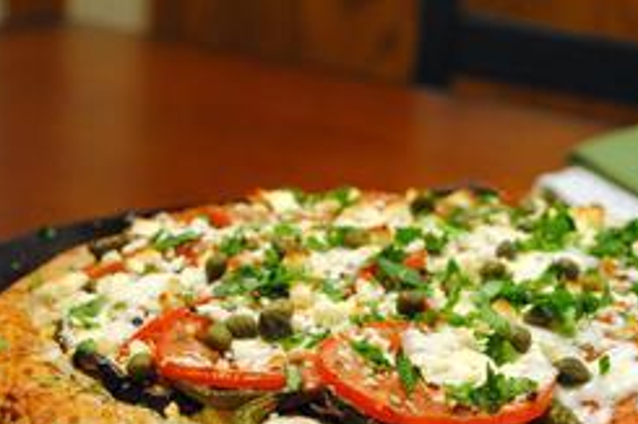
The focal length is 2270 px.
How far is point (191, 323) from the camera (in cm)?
70.1
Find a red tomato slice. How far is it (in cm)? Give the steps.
Pixel: (415, 401)
Edge pixels: (316, 365), (532, 420)
Size in pixels = sqrt((532 - 316)**2 + (420 - 365)**2) = 223 px
True size ~ 6.4 cm
Depth = focal length * true size / size in pixels = 2270 * 6.4 / 223 = 65.1 cm
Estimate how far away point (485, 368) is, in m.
0.676
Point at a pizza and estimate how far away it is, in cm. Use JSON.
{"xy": [451, 386], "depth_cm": 66.3}
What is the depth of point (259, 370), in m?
0.670
